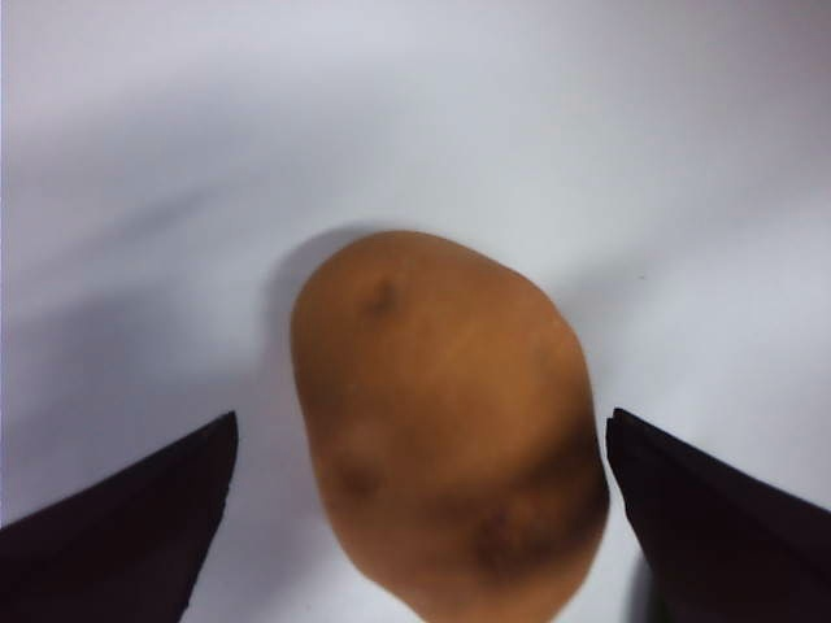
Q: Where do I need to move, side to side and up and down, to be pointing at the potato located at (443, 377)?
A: right 0.004m, then up 0.018m
